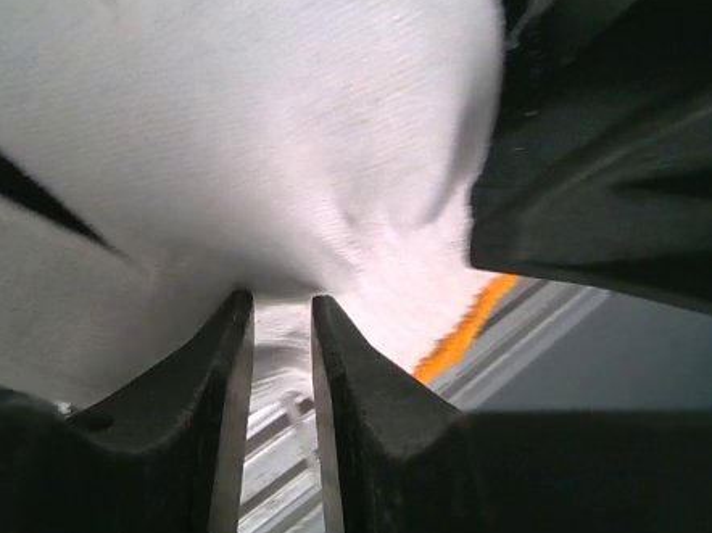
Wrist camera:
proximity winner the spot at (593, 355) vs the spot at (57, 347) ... The spot at (57, 347)
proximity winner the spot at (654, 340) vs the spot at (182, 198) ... The spot at (182, 198)
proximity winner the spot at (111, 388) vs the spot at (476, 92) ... The spot at (111, 388)
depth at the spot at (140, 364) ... 5 in
